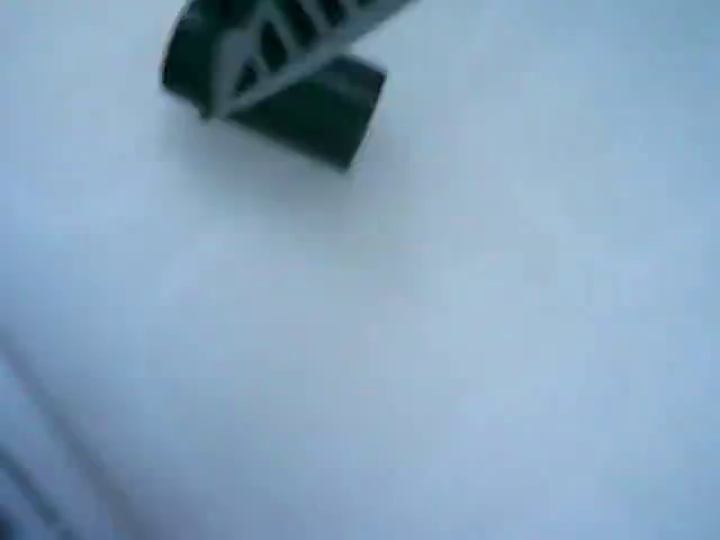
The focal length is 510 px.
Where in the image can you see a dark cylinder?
(321, 113)

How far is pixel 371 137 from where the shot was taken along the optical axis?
0.21 m
